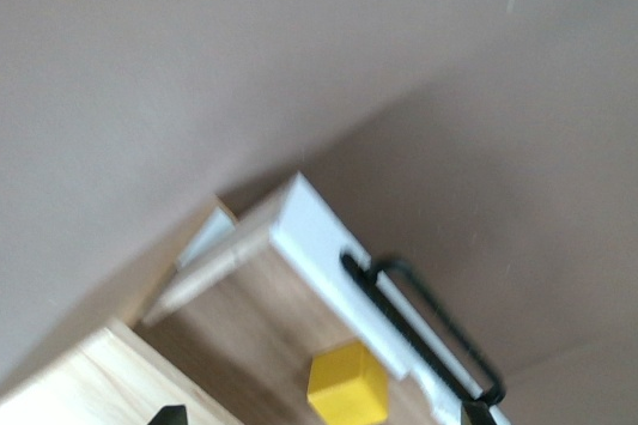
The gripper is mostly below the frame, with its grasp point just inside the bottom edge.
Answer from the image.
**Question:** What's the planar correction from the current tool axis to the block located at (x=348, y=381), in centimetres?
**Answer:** It's 0.7 centimetres to the right and 8.0 centimetres down.

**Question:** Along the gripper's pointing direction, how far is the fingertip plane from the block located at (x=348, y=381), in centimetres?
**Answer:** The block located at (x=348, y=381) is 21.1 centimetres ahead.

